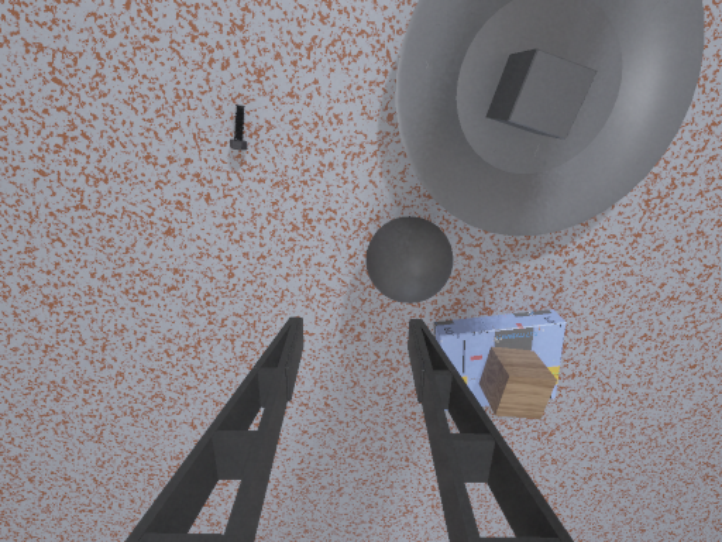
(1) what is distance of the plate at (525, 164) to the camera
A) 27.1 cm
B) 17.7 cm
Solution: A
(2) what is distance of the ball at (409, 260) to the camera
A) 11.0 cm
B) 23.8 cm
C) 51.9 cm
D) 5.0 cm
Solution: B
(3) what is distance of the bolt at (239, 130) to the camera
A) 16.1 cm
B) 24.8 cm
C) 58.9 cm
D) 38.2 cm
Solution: B
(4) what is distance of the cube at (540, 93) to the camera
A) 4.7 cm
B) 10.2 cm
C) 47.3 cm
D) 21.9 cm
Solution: D
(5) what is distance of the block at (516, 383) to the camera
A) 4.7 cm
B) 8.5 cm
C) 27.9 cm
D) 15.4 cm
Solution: C
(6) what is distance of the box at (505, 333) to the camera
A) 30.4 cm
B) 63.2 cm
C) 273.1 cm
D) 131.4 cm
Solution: A
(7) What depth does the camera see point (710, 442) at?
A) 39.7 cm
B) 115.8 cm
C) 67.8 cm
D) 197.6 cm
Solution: A
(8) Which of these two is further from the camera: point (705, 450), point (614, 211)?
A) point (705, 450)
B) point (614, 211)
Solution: A
